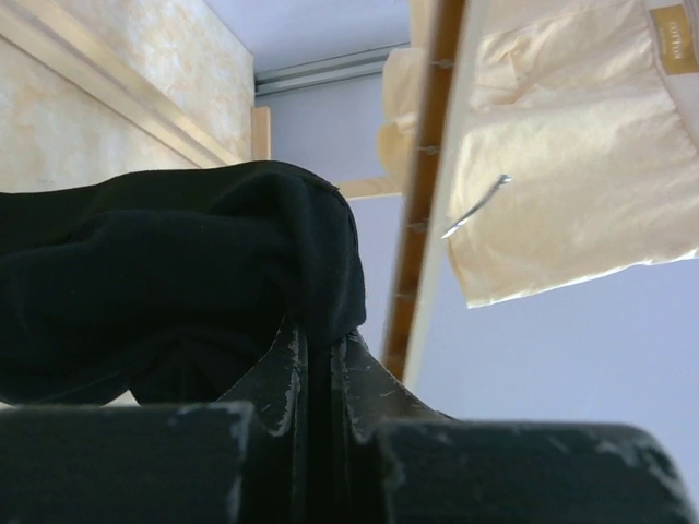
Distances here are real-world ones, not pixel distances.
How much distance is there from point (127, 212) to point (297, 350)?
0.07m

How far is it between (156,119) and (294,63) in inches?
14.36

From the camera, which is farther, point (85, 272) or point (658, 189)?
point (658, 189)

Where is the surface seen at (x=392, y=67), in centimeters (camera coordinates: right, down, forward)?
(3.7, -17.0, 41.4)

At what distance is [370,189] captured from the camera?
0.60 m

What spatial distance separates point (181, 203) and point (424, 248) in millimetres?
86

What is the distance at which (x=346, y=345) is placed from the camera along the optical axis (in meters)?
0.11

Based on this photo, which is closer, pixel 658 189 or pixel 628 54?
pixel 658 189

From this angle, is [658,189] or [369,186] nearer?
[658,189]

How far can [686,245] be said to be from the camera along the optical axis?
0.32 m

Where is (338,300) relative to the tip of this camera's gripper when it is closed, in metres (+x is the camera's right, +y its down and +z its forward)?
(0.006, -0.009, -0.027)

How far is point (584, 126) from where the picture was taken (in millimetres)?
336

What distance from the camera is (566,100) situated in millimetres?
346

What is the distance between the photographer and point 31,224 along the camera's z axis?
0.508 feet

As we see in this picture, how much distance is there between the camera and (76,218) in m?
0.15

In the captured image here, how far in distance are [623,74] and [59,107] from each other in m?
0.41

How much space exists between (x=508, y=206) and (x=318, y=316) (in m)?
0.25

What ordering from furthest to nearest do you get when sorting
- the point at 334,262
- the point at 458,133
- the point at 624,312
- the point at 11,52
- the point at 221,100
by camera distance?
the point at 624,312 → the point at 221,100 → the point at 11,52 → the point at 458,133 → the point at 334,262

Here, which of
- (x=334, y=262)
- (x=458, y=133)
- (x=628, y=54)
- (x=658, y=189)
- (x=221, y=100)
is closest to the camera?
(x=334, y=262)

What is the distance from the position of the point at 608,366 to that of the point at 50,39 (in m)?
0.68

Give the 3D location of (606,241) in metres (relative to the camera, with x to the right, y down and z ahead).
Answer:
(0.173, -0.014, 0.327)

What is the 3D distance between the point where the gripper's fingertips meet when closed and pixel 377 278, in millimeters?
547

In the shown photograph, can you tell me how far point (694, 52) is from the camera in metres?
0.34

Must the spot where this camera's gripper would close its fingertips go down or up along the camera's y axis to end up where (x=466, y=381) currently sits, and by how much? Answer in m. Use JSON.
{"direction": "down", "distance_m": 0.145}

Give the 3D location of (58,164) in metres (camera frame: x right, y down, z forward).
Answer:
(-0.204, -0.068, 0.317)

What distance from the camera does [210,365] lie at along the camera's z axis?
13.6 cm

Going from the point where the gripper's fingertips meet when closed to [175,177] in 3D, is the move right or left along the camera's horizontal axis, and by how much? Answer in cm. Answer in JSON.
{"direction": "left", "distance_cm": 5.0}
